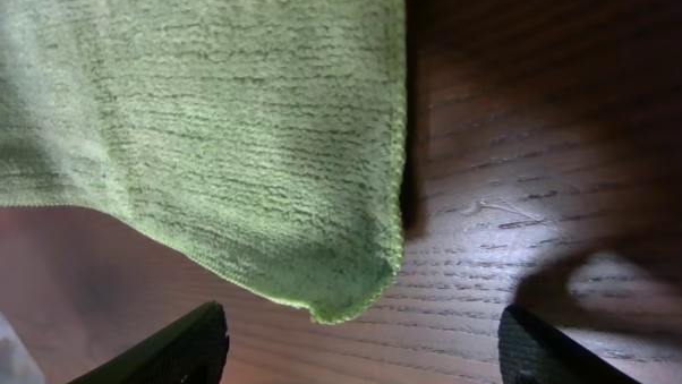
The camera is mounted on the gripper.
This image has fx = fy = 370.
Query: Give me the in-plane correction for aiming the gripper at the cloth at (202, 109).
A: 0.056 meters right; 0.045 meters up
B: 0.056 meters left; 0.045 meters up
C: 0.056 meters right; 0.045 meters down
D: 0.056 meters left; 0.045 meters down
Result: B
Query: Depth of the cloth from the viewer?
A: 0.285 meters
B: 0.623 meters
C: 1.363 meters
D: 0.130 meters
Result: D
